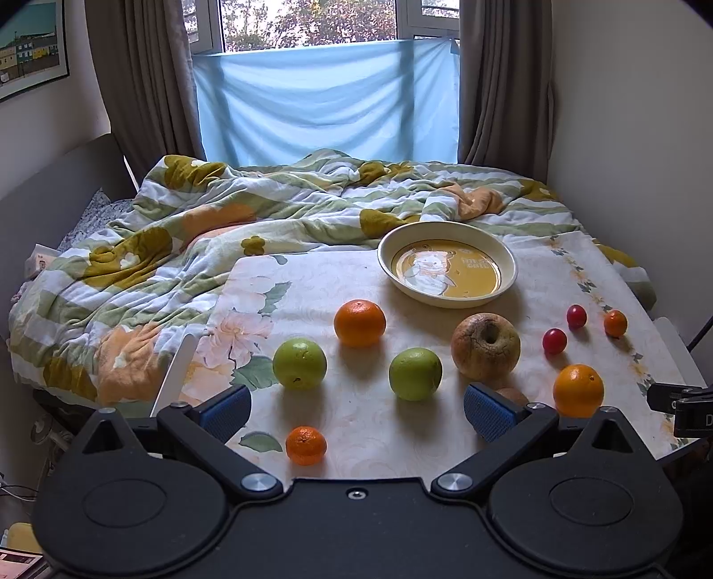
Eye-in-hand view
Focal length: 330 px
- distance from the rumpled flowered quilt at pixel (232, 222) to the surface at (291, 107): 824 mm
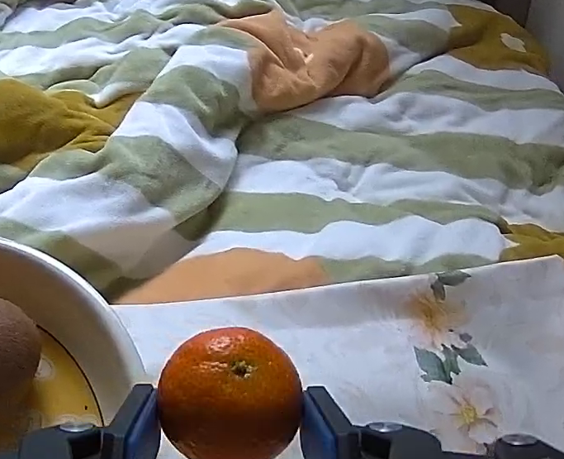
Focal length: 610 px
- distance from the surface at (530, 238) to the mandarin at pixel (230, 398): 499 mm
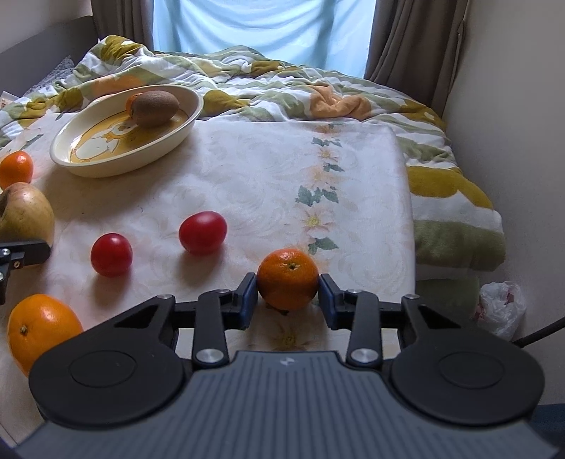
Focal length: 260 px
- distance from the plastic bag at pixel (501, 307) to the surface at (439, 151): 453 mm
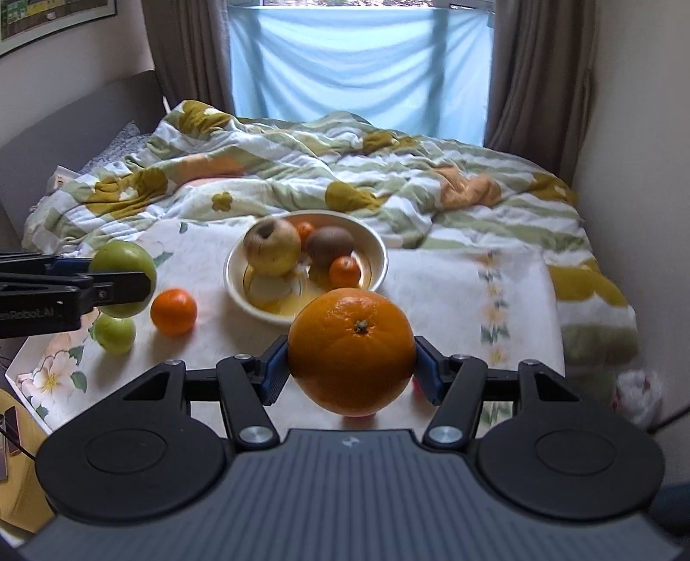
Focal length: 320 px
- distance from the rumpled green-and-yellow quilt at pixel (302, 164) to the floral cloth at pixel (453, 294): 736 mm
